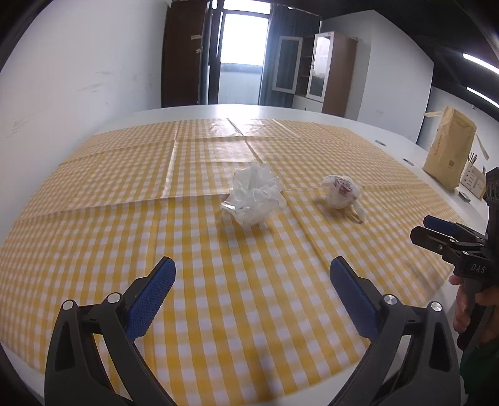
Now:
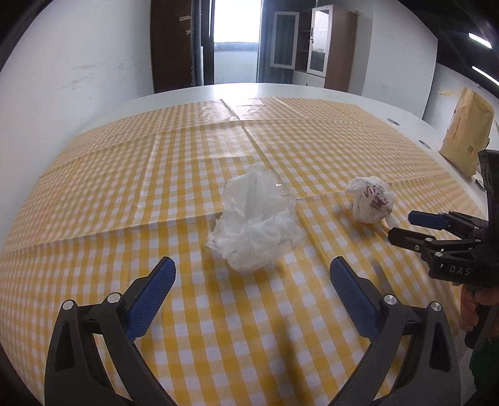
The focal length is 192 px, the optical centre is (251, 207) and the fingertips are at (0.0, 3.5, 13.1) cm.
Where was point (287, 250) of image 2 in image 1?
[276, 217]
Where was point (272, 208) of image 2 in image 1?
[266, 183]
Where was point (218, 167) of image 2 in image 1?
[226, 168]
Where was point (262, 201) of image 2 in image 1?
[260, 182]
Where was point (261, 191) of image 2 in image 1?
[259, 178]
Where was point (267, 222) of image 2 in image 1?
[263, 187]
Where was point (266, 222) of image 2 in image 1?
[262, 187]
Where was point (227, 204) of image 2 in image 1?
[236, 185]
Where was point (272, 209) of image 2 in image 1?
[266, 183]
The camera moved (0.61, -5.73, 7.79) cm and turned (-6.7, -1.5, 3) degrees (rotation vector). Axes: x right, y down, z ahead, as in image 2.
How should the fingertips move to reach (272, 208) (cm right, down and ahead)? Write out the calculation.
Match in image 1: (266, 183)
Lens distortion: small
With the camera's turn undone = (266, 183) rotated by (6.7, 1.5, -3) degrees = (270, 159)
Shift in y = 159 - 208 = -49 px
Pixels from centre = 159 - 207 = -48 px
Depth = (focal length * move down - pixels from centre * move ahead) / shift = (192 * (-5.73) - (-48) * 7.79) / (-49) = (-1100.16 - (-373.92)) / (-49) = -726.24 / (-49) = 14.8 cm
Right of the camera = (x - centre x) * depth / focal length = (272 - 251) * 14.8 / 192 = 1.6 cm
Down from the camera = (y - centre y) * depth / focal length = (208 - 207) * 14.8 / 192 = 0.1 cm
Offset = (right, down, depth) - fingertips = (1.6, 0.1, 14.8) - (0.0, 3.5, 13.1) = (1.6, -3.4, 1.7) cm
Between the fingers? no
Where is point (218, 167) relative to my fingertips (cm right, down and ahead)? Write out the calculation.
Match in image 1: (226, 168)
Lens distortion: small
With the camera's turn undone = (226, 168) rotated by (6.7, 1.5, -3) degrees = (228, 145)
Shift in y = 145 - 167 = -22 px
Pixels from centre = 145 - 207 = -62 px
Depth = (focal length * move down - pixels from centre * move ahead) / shift = (192 * (-5.73) - (-62) * 7.79) / (-22) = (-1100.16 - (-482.98)) / (-22) = -617.18 / (-22) = 28.1 cm
Right of the camera ≈ -5.0 cm
Down from the camera ≈ -5.9 cm
Offset = (right, down, depth) - fingertips = (-5.0, -5.9, 28.1) - (0.0, 3.5, 13.1) = (-5.0, -9.4, 15.0) cm
Between the fingers? no
